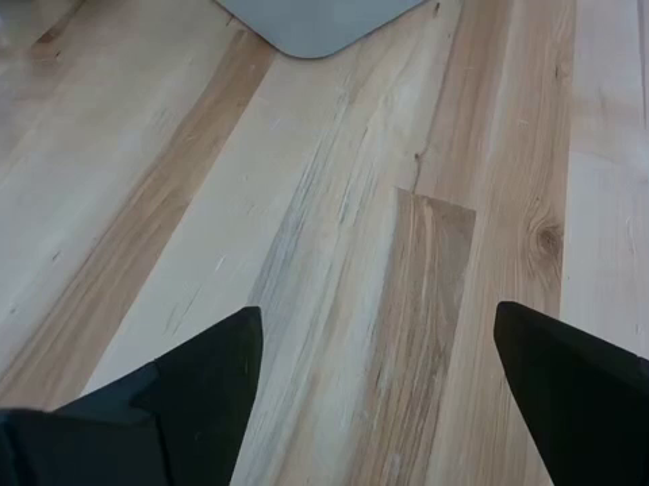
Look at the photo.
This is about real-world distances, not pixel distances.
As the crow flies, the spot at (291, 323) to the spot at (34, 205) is 12.9 centimetres.
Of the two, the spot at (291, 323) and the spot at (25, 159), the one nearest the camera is the spot at (291, 323).
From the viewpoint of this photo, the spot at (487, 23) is 28.8 centimetres away.
